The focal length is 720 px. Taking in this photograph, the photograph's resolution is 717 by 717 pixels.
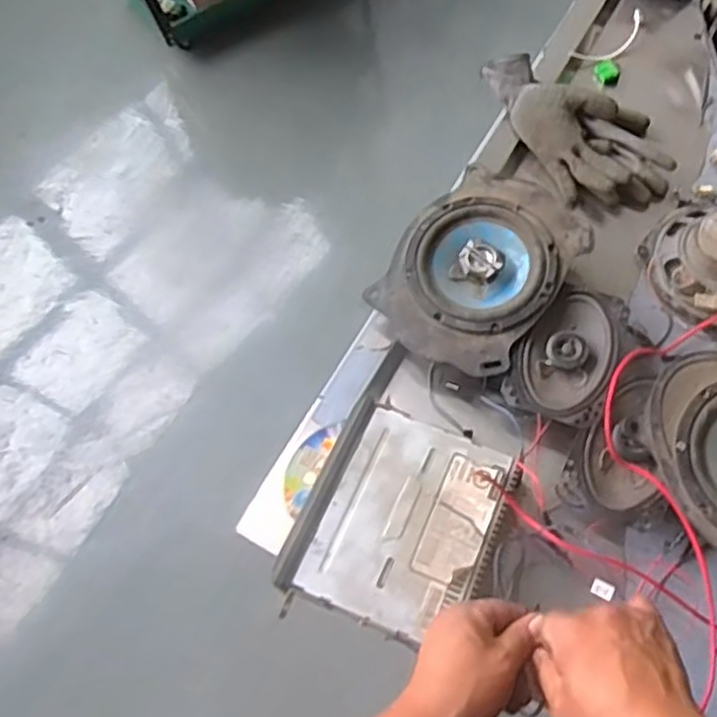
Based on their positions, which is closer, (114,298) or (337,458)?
(337,458)

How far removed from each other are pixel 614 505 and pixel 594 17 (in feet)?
2.142

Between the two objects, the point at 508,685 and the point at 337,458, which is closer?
the point at 508,685

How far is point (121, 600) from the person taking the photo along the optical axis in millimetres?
1603

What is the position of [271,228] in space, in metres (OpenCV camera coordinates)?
(-0.213, -0.347, 1.899)

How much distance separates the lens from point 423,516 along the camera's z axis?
67.3cm

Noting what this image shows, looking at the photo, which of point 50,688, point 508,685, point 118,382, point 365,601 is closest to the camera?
point 508,685

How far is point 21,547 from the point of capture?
63.07 inches

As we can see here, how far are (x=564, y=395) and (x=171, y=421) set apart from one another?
119.6 centimetres

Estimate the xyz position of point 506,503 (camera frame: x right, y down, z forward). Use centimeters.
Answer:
(14.1, 13.2, 67.2)

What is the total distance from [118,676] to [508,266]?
121.3 cm

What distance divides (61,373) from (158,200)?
532 millimetres

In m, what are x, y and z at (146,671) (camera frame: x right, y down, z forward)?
(-0.387, 0.588, 1.566)

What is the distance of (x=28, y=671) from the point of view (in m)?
1.514

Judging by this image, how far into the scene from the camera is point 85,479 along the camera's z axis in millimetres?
1661

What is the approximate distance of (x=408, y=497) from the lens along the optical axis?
26.92 inches

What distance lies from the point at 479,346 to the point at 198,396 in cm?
112.8

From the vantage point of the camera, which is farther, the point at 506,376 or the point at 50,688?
the point at 50,688

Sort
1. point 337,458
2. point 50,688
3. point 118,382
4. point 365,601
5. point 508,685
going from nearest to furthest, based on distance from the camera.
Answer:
point 508,685 → point 365,601 → point 337,458 → point 50,688 → point 118,382

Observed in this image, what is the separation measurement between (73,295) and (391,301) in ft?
4.577

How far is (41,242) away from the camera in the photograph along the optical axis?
6.776ft

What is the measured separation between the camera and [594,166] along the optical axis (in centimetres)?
79.9

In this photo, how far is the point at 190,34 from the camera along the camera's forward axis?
7.035ft
